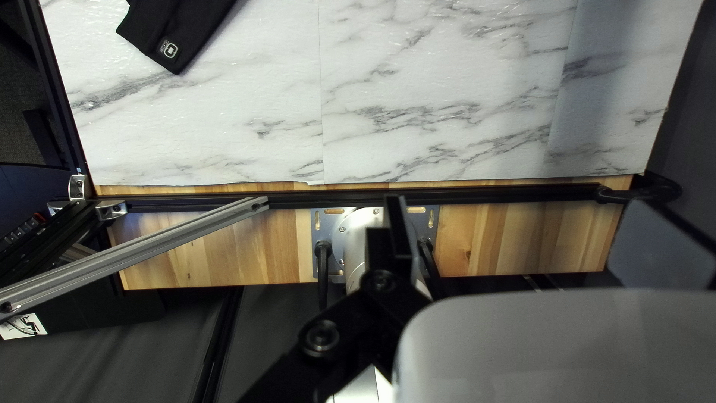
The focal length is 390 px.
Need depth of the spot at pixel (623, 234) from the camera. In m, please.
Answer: 0.144 m
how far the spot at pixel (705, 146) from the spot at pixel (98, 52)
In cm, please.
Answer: 79.4 cm
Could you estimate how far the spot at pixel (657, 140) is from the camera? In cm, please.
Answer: 56.8 cm
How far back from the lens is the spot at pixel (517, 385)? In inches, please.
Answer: 2.5 in
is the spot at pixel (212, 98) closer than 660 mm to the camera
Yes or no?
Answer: yes
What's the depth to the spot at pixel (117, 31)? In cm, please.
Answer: 44.2 cm
